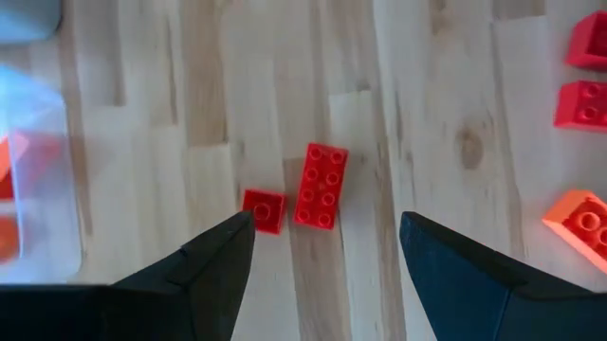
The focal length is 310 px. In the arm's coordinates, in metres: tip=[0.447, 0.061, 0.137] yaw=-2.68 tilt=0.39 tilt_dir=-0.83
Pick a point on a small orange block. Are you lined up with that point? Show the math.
Small orange block: pixel (576, 217)
Where the gripper would land: (338, 203)
Gap right in the picture ≈ 0.170 m
Gap up in the picture ≈ -0.009 m
Picture right, in the arm's axes = (cos(yaw), sin(yaw)) = (cos(-2.68), sin(-2.68)) = (-0.895, -0.445)
Picture up, in the arm's axes = (-sin(yaw), cos(yaw)) = (0.445, -0.895)
Move = gap right × picture right + gap up × picture up = 0.170 × (-0.895, -0.445) + (-0.009) × (0.445, -0.895) = (-0.156, -0.068) m
Target = tip + move = (0.447, 0.061) + (-0.156, -0.068) = (0.291, -0.007) m
Length of the move = √((-0.156)² + (-0.068)²) = 0.170 m
Lined up (within 0.02 m)? 0.170 ≥ 0.02, so no
